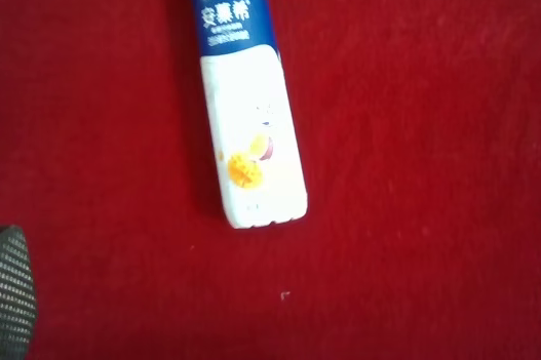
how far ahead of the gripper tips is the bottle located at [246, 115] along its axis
Roughly 23 centimeters

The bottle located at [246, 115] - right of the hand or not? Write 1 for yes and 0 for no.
0

